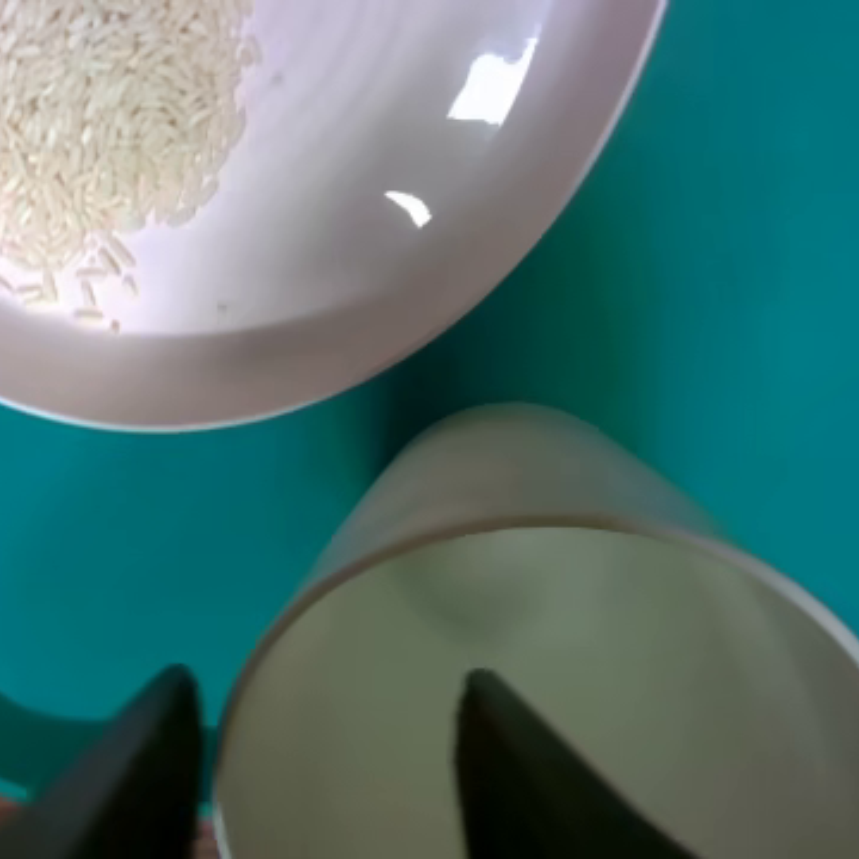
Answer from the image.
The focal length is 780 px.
(1) What is the distance that the fingertips are from the bowl @ column 435, row 106, in millimetres?
Solution: Approximately 107 millimeters.
(2) What's the sideways correction so the jaws line up with the white cup @ column 526, row 561, in millimetres?
Solution: 41 millimeters right.
(3) Quick check: fingertips to the white cup @ column 526, row 561, along the approach axis, how far, in millimetres?
Solution: Approximately 62 millimeters.
